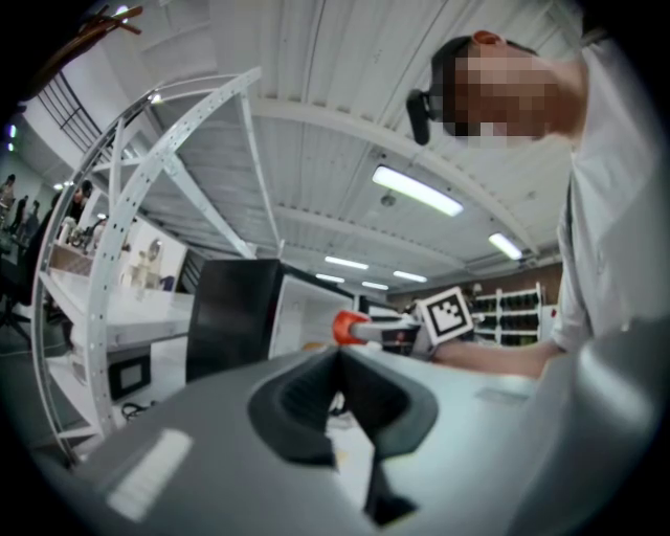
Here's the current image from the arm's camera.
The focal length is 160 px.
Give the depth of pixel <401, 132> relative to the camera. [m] 1.216 m.
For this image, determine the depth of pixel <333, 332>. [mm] 286 mm.
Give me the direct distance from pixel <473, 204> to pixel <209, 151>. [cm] 301.6 cm.
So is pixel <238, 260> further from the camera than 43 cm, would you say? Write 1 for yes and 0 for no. 0
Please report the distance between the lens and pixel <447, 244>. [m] 3.061 m.
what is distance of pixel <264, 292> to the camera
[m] 0.244 m.
